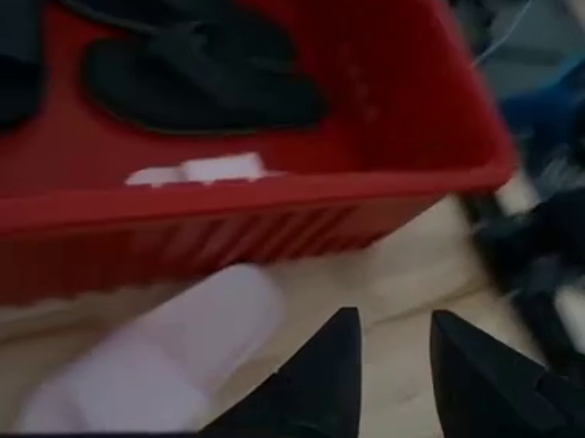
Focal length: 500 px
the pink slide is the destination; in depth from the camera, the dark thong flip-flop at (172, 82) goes closer
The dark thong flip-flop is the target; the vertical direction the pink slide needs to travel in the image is up.
